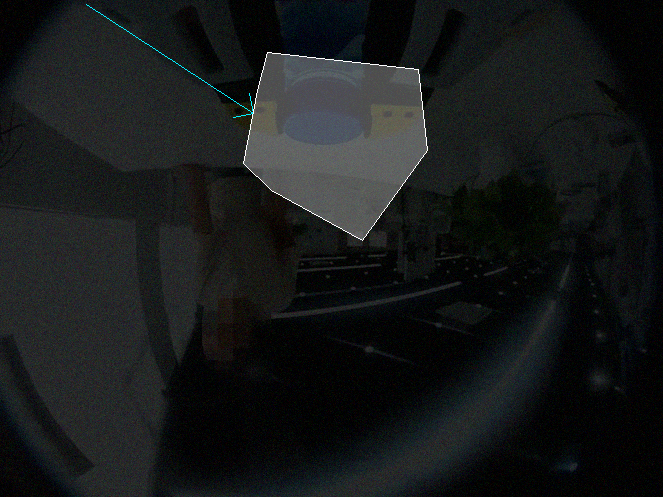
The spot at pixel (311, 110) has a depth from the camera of 0.08 m.
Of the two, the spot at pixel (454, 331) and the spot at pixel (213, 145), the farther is the spot at pixel (454, 331).
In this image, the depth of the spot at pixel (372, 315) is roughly 3.95 m.
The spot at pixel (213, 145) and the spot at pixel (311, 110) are 0.61 m apart.
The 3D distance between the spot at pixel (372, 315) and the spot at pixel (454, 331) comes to 1.60 m.
